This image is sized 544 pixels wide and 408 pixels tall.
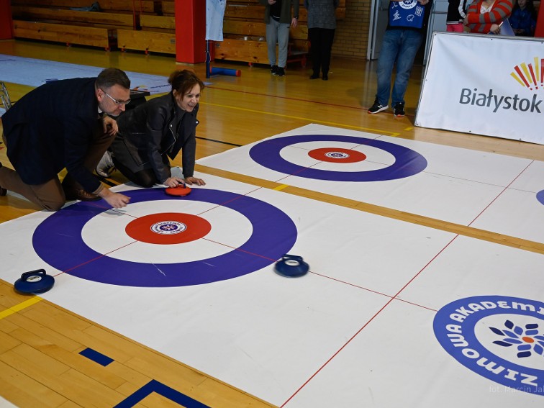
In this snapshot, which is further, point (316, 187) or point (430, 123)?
point (430, 123)

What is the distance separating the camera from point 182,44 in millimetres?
11342

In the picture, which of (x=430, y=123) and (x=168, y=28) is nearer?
(x=430, y=123)

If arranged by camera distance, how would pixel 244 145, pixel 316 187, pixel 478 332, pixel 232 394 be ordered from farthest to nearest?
1. pixel 244 145
2. pixel 316 187
3. pixel 478 332
4. pixel 232 394

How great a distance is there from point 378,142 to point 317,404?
14.3 ft

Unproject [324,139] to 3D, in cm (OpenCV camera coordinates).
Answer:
(59, -71, 637)

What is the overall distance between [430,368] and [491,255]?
55.6 inches

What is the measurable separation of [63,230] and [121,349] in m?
1.46

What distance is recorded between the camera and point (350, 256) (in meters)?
3.59

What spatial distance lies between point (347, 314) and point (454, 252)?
113 centimetres

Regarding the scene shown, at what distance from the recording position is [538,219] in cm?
432

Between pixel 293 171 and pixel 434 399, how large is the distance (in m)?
3.13

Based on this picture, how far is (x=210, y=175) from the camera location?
5043 mm

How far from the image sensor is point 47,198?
13.3 ft

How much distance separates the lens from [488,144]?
642 cm

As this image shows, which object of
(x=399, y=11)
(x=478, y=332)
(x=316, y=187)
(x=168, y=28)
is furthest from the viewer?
(x=168, y=28)

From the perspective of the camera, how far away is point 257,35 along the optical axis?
484 inches

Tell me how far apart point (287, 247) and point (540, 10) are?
6247 millimetres

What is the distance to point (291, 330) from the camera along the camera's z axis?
280 centimetres

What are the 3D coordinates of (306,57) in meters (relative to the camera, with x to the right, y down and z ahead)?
(0.78, -3.24, 12.75)

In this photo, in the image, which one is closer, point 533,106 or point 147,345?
point 147,345

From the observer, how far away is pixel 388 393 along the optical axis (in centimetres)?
238

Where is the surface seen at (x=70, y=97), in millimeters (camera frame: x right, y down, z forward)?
(-1274, -675, 3669)
